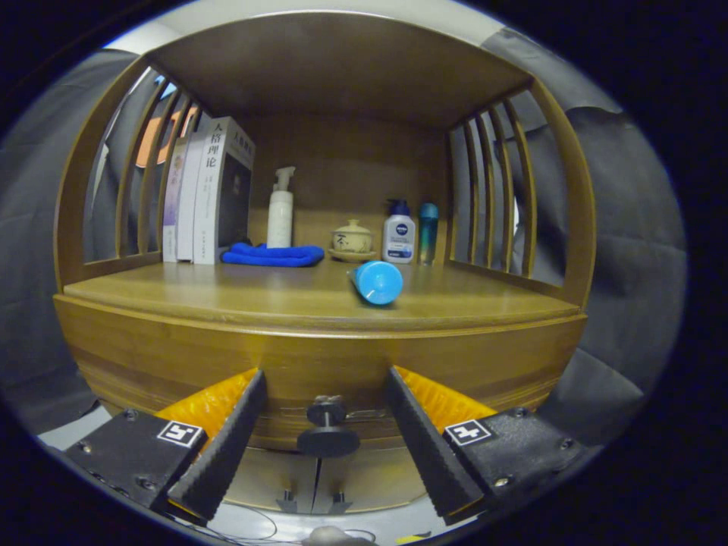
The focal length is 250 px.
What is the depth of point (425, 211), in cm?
45.8
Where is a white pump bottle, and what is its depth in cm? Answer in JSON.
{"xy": [282, 199], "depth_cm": 42.2}
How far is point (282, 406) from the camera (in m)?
0.142
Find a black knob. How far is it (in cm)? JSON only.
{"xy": [326, 440], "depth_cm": 9.7}
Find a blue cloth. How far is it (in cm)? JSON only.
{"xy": [299, 256], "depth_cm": 35.2}
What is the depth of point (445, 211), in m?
0.480
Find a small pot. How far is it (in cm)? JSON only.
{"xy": [349, 237], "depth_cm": 41.2}
